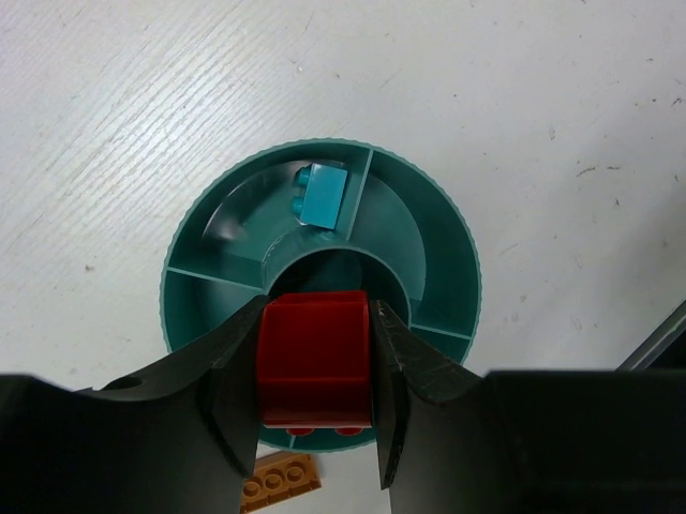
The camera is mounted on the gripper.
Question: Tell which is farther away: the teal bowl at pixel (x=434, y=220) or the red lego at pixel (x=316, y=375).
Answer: Looks like the teal bowl.

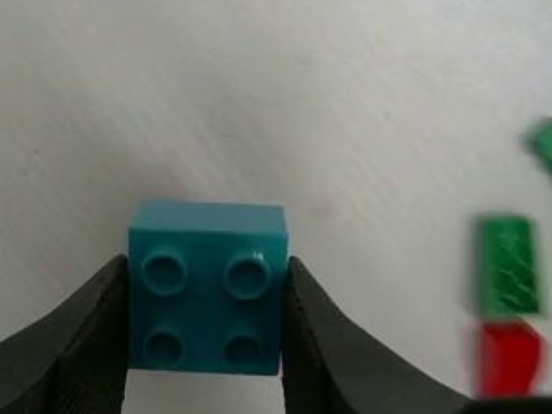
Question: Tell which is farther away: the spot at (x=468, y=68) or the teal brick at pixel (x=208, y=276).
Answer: Looks like the spot at (x=468, y=68).

